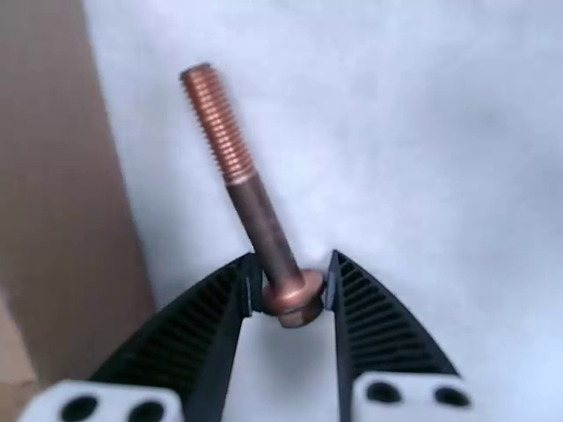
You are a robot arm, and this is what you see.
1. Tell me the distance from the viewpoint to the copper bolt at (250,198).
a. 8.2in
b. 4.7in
b
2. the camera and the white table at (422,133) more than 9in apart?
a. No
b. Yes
a
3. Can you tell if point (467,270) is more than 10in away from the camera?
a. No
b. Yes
a
